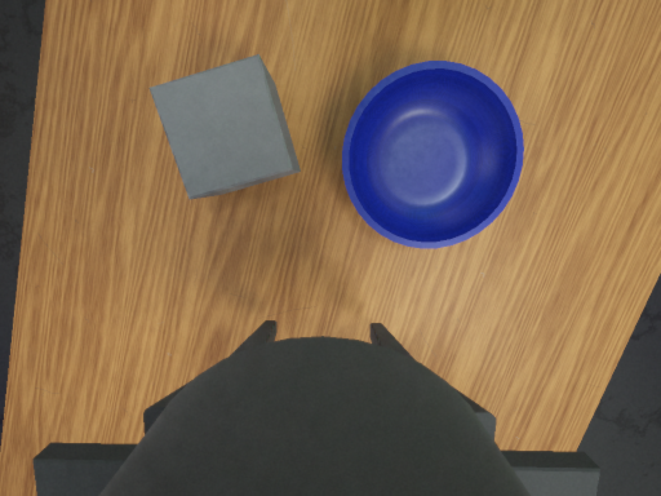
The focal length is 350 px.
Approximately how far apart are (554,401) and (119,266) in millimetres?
249

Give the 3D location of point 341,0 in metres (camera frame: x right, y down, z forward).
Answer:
(0.005, -0.111, 0.155)

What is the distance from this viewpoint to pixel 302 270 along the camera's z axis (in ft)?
0.59

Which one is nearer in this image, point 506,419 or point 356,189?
point 356,189

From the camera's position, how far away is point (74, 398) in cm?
19.3

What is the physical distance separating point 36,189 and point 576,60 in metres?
0.27

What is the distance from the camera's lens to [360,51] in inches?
6.27

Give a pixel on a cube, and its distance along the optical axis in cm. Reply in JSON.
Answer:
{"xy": [226, 128], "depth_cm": 12.6}

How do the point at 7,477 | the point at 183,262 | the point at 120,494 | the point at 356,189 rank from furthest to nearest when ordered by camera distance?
the point at 7,477 → the point at 183,262 → the point at 356,189 → the point at 120,494

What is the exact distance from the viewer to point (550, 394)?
19.5cm

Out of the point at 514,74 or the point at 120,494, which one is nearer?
the point at 120,494

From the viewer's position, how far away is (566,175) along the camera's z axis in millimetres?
171

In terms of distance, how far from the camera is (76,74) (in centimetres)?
16.0

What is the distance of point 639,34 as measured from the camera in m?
0.16

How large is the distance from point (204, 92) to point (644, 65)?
198 millimetres

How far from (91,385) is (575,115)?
0.29 meters

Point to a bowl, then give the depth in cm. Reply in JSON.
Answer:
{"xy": [433, 154], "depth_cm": 16.5}

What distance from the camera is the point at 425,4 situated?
0.511 feet

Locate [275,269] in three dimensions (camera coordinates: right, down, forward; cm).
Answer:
(-2.8, 1.1, 17.9)
